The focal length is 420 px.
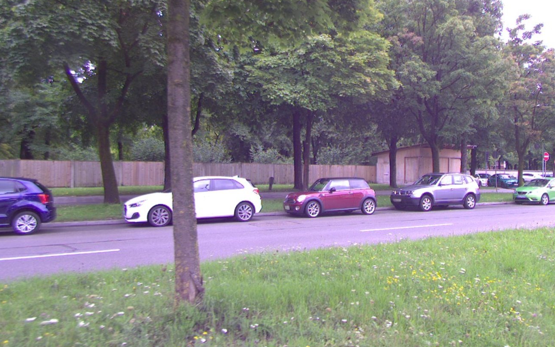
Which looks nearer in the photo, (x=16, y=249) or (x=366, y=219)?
(x=16, y=249)

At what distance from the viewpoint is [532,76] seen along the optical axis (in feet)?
77.7

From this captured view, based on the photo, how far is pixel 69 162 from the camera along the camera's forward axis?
31.2m

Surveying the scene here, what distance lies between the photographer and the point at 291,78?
20697 millimetres

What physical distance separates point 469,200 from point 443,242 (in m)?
13.4

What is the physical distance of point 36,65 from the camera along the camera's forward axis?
13.2m

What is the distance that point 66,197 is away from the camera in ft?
64.8

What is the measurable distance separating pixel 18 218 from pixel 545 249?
11.9m

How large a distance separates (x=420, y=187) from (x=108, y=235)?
40.2 feet

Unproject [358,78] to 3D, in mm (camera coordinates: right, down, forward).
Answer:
(3138, -3527, 15986)

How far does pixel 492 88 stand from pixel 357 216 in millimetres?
11987

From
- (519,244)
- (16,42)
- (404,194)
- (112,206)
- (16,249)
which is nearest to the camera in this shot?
(519,244)

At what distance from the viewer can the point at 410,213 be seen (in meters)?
15.0

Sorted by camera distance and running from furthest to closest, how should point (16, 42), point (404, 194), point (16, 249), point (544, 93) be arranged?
point (544, 93)
point (404, 194)
point (16, 42)
point (16, 249)

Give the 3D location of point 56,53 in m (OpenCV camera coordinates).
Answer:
(-5.82, -3.07, 11.86)

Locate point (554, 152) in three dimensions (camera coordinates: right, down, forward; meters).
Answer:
(28.08, -2.01, 39.99)

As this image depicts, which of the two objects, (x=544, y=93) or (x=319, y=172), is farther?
(x=319, y=172)

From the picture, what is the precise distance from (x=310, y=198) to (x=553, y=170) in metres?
36.5

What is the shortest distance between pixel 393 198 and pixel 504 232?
10280 mm

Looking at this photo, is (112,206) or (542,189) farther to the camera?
(542,189)

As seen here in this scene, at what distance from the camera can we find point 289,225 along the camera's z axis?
38.7 ft

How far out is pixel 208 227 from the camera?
11.7 m

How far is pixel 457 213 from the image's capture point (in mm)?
14560
